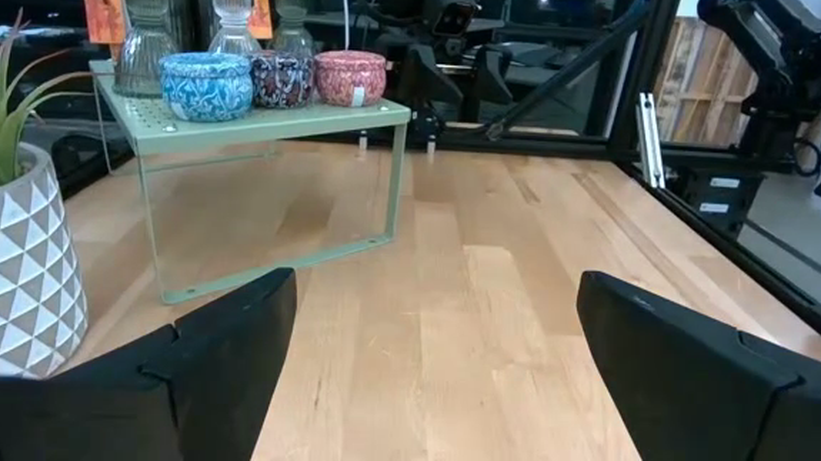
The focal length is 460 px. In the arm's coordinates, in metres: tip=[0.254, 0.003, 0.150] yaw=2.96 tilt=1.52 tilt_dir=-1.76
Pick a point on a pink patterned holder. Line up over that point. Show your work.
Pink patterned holder: pixel (349, 69)
Where the gripper would land: below the image
Gap right in the image ≈ -0.049 m
Gap up in the image ≈ 0.299 m
Image right, in the arm's axes = (cos(yaw), sin(yaw)) = (cos(2.96), sin(2.96)) = (-0.984, 0.181)
Image up, in the arm's axes = (-sin(yaw), cos(yaw)) = (-0.181, -0.984)
Move = gap right × image right + gap up × image up = -0.049 × (-0.984, 0.181) + 0.299 × (-0.181, -0.984) = (-0.006, -0.303) m
Goal = tip + move = (0.254, 0.003) + (-0.006, -0.303) = (0.248, -0.300) m
Length of the move = √((-0.006)² + (-0.303)²) = 0.303 m
Lined up before moving (within 0.02 m)? 0.303 ≥ 0.02, so no
